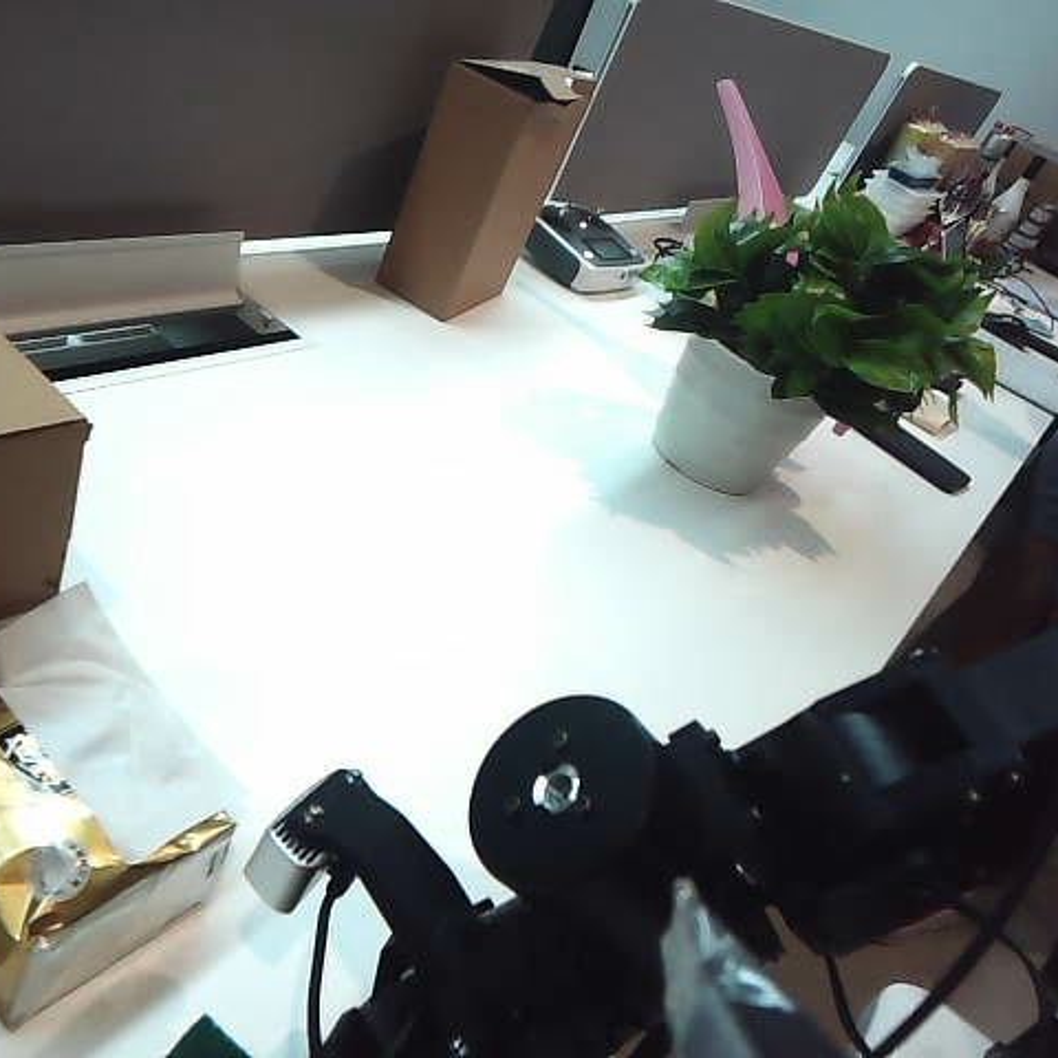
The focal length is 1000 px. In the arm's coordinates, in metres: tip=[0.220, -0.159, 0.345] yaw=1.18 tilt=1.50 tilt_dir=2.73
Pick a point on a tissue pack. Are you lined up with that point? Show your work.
Tissue pack: at (31, 827)
Spot straight below the gripper: below the picture
Offset right in the picture ≈ -0.073 m
Offset up in the picture ≈ 0.203 m
Picture right, in the arm's axes = (cos(yaw), sin(yaw)) = (cos(1.18), sin(1.18)) = (0.381, 0.925)
Picture up, in the arm's axes = (-sin(yaw), cos(yaw)) = (-0.925, 0.381)
Move = offset right * picture right + offset up * picture up = -0.073 * (0.381, 0.925) + 0.203 * (-0.925, 0.381) = (-0.216, 0.010) m
Target = tip + move = (0.220, -0.159) + (-0.216, 0.010) = (0.004, -0.149) m
Distance to move = sqrt((-0.216)^2 + 0.010^2) = 0.216 m
Lined up (within 0.02 m)? 0.216 >= 0.02, so no
